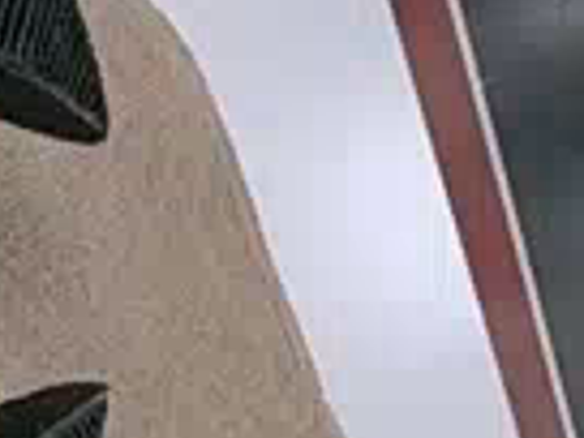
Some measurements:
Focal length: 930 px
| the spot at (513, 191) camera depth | 3.45 m. |
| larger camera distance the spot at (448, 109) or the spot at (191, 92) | The spot at (448, 109). |
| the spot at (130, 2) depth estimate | 0.33 m. |
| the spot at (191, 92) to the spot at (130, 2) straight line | 0.04 m. |
